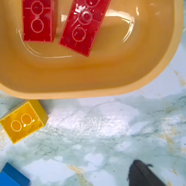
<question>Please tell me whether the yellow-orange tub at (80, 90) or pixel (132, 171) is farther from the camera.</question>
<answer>yellow-orange tub at (80, 90)</answer>
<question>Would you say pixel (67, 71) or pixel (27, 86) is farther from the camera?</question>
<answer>pixel (67, 71)</answer>
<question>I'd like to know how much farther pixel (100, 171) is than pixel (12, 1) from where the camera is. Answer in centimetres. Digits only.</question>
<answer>6.8</answer>
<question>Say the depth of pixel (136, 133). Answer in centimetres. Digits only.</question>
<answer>25.0</answer>
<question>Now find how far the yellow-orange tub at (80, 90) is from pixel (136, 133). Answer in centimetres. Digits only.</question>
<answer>10.6</answer>
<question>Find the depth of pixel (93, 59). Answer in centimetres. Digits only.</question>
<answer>21.9</answer>
